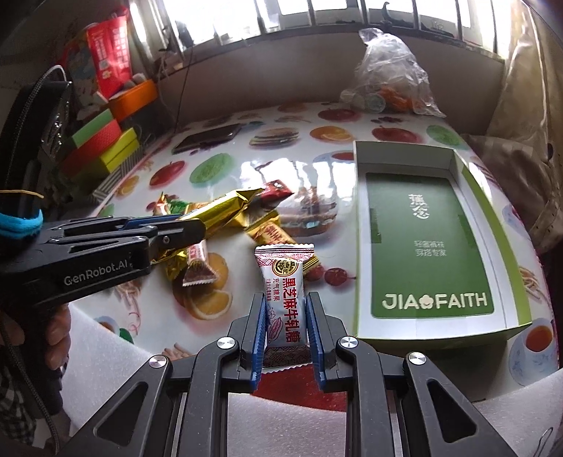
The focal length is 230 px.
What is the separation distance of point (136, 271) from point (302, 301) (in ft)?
0.266

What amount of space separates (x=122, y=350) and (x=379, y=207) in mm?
316

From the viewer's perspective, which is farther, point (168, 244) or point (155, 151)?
point (155, 151)

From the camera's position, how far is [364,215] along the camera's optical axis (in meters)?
0.224

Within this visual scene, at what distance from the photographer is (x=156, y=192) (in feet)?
1.207

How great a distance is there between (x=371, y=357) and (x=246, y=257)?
171 mm

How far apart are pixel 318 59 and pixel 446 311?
24.32 inches

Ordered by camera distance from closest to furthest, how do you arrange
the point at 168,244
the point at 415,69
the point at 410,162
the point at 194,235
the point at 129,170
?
the point at 168,244 → the point at 194,235 → the point at 410,162 → the point at 415,69 → the point at 129,170

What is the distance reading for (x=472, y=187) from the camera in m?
0.191

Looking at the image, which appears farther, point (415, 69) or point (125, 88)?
point (125, 88)

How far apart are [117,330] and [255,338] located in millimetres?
219

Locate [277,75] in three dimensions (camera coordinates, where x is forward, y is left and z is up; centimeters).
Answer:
(52.8, 1.2, 43.1)

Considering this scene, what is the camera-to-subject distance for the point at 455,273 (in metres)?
0.154

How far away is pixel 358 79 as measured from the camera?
1.320 ft

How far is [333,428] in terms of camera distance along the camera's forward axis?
3.96 inches

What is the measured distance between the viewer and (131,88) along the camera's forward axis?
478 mm

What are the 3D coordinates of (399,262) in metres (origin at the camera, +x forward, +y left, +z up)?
(0.179, -0.104, -0.029)

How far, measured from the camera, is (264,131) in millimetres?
437

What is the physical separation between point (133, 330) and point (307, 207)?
0.239 m

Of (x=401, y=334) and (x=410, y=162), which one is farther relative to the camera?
(x=410, y=162)

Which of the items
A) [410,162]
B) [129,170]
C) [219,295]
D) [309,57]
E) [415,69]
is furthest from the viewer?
[129,170]

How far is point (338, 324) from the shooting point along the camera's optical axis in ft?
0.297

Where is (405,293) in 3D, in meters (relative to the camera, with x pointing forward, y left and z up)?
(0.158, -0.101, -0.052)
